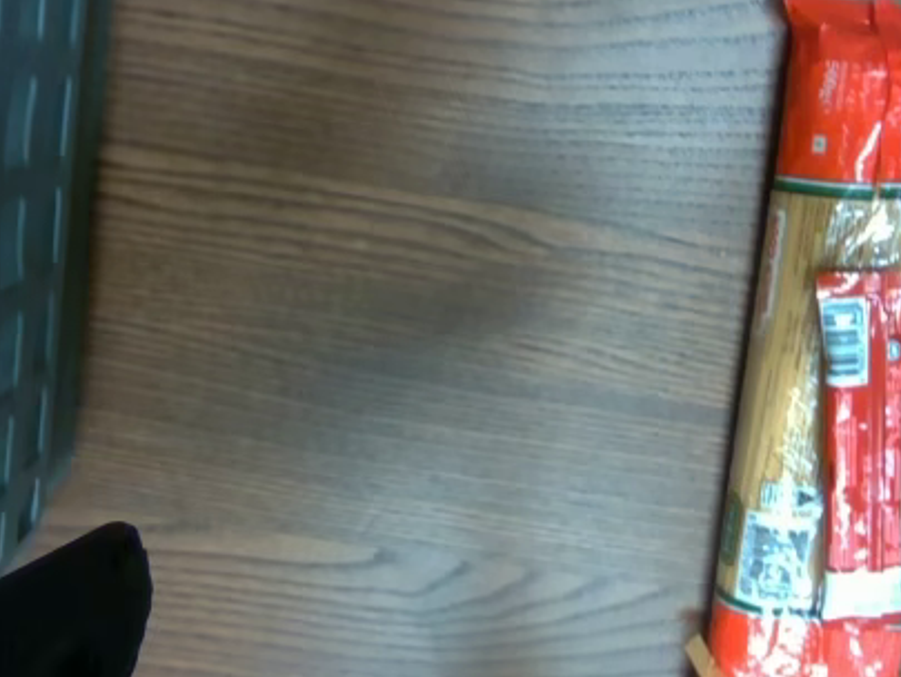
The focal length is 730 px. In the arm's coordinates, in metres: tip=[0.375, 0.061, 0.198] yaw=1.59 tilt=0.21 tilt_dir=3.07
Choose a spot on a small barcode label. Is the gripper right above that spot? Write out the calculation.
Small barcode label: pixel (844, 310)
Where the gripper would land: (509, 269)
Error right in the picture ≈ 0.119 m
Error up in the picture ≈ -0.006 m
Picture right, in the arm's axes = (cos(yaw), sin(yaw)) = (cos(1.59), sin(1.59)) = (-0.019, 1.000)
Picture up, in the arm's axes = (-sin(yaw), cos(yaw)) = (-1.000, -0.019)
Move = error right * picture right + error up * picture up = 0.119 * (-0.019, 1.000) + (-0.006) * (-1.000, -0.019) = (0.004, 0.119) m
Target = tip + move = (0.375, 0.061) + (0.004, 0.119) = (0.379, 0.180) m
Length of the move = sqrt(0.004^2 + 0.119^2) = 0.119 m
Lined up (within 0.02 m)? 0.119 >= 0.02, so no
